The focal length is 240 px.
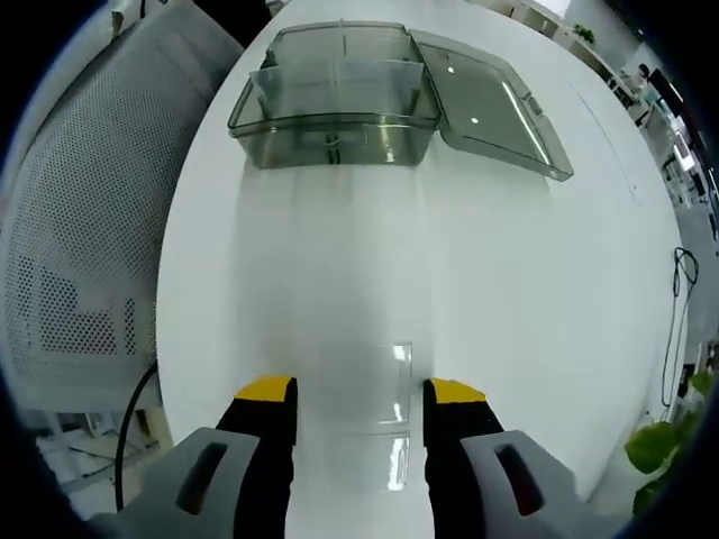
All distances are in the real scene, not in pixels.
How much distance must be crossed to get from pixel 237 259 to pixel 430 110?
0.143 metres

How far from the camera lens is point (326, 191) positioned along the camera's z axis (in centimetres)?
13.7

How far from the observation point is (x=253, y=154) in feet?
0.384

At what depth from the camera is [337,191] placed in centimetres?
13.7

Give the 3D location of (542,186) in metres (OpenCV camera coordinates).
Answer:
(0.148, -0.072, 0.142)

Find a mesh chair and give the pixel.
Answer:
(79, 203)

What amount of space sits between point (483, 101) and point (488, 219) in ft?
0.322

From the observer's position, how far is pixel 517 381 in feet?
0.384

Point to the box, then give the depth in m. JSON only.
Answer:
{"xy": [336, 97], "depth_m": 0.152}

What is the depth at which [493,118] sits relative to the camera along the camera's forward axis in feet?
0.409

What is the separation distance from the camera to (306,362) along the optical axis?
0.120 m

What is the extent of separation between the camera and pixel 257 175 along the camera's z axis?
5.48 inches

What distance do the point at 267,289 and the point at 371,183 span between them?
0.286ft

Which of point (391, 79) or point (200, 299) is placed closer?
point (200, 299)

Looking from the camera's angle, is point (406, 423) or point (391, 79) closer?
point (406, 423)

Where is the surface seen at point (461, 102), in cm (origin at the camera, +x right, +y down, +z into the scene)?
(7.1, -12.1, 12.3)

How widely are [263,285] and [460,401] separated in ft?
0.374

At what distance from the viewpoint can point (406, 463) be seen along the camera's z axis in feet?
0.357

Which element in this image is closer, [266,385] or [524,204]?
[266,385]
